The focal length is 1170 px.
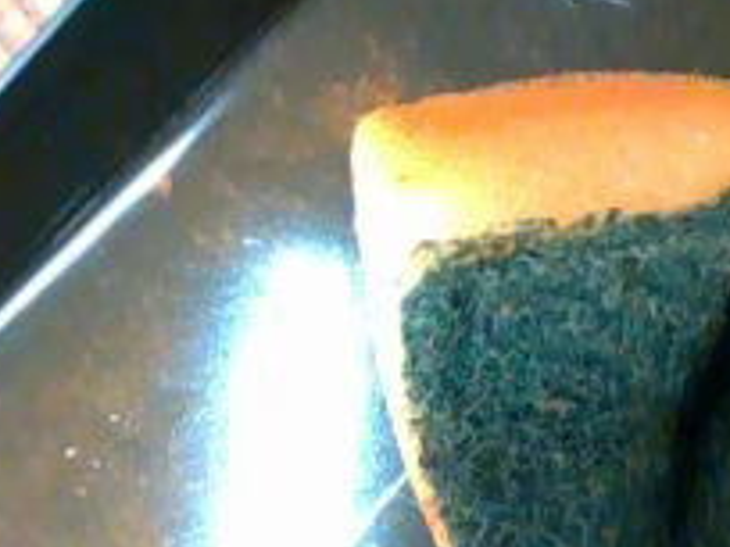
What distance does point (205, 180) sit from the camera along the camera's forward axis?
183 millimetres

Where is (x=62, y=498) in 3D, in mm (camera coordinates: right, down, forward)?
(-46, 36, 203)

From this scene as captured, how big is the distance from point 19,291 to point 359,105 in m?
0.06

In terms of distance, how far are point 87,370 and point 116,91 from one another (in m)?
0.05

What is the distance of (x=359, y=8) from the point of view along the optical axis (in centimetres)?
17.0

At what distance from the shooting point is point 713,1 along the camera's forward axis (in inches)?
6.09

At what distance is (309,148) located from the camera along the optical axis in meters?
0.18

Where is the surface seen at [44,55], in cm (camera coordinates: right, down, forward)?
(-3.6, -2.6, 14.7)

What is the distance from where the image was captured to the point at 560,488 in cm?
7.0

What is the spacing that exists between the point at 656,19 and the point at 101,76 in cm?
7.4

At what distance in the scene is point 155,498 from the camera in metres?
0.20

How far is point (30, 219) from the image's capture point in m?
0.18

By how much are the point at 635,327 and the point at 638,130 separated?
1.5cm

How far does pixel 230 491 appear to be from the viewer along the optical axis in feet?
0.64

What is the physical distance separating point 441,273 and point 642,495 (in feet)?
0.06

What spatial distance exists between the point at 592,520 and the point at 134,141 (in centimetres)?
12.5

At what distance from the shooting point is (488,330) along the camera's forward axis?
0.227 feet

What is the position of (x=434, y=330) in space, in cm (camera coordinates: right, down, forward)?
(0.4, 0.3, 7.0)
